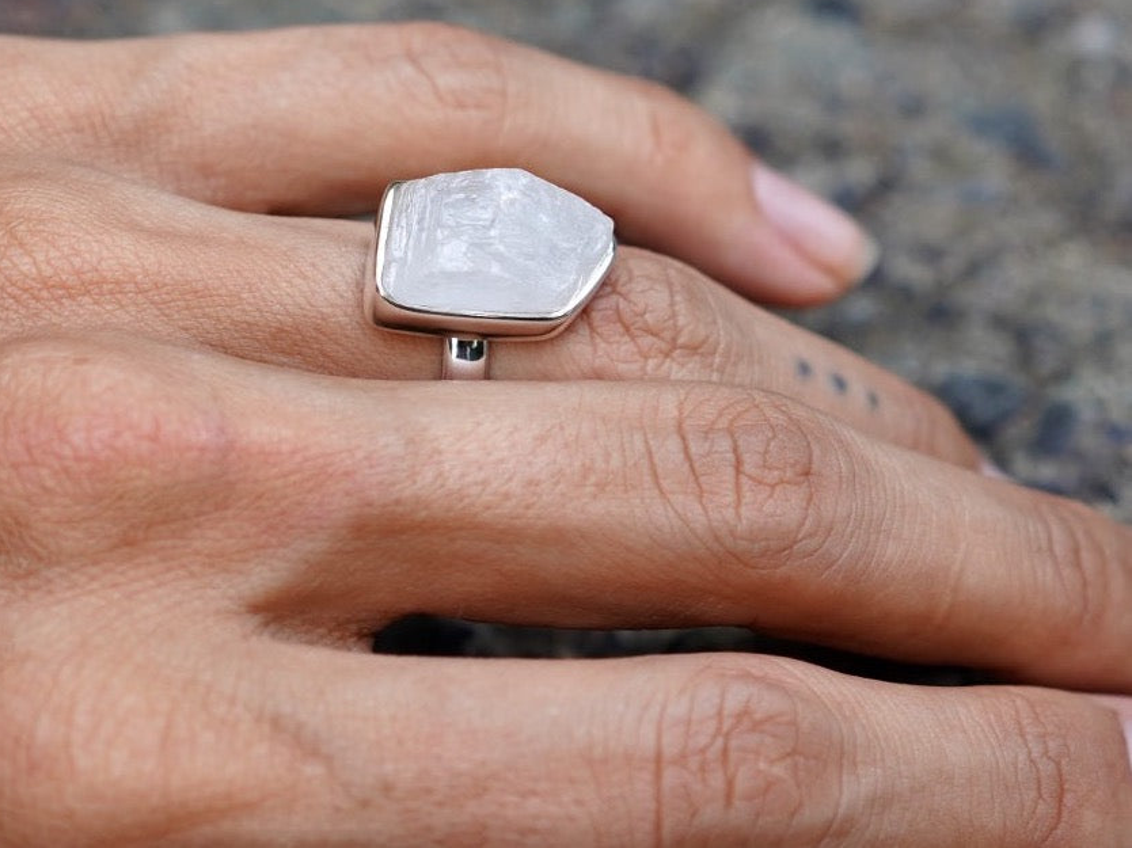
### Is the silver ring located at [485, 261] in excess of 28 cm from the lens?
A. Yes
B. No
B.

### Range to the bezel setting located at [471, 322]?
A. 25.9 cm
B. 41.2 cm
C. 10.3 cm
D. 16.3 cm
D.

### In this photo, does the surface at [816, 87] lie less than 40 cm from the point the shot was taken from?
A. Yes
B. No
A.

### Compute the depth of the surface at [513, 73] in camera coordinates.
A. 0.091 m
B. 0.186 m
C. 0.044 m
B.

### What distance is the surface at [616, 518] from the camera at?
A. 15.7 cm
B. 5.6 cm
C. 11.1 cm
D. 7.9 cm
A.

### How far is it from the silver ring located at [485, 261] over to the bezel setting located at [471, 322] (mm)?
5 mm

